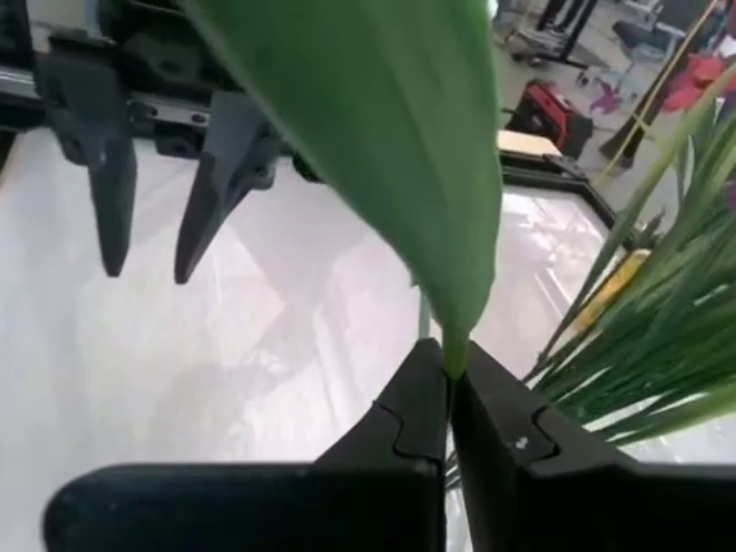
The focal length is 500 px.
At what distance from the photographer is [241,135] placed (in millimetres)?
205

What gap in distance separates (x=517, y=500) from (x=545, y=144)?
0.890m

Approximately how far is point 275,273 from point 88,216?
0.549 ft

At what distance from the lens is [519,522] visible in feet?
0.195

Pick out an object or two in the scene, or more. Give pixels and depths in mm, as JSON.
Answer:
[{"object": "broad green leaf", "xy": [450, 351], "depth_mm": 93}]

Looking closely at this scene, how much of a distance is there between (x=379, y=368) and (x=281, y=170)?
0.285 meters

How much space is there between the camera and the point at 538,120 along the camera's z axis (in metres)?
2.660

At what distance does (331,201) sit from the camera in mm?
572

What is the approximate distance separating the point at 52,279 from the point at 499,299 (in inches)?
16.05

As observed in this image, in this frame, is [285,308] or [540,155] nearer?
[285,308]

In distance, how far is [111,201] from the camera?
190 millimetres

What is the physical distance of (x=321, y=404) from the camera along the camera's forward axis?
1.241ft

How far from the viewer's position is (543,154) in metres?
0.797

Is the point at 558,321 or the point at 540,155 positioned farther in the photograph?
the point at 540,155

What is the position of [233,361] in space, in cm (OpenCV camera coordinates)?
(-10.1, 6.5, 38.4)

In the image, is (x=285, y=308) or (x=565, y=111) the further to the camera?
(x=565, y=111)

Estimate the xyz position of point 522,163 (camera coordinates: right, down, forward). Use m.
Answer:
(0.243, -0.177, 0.767)

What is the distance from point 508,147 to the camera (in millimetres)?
790
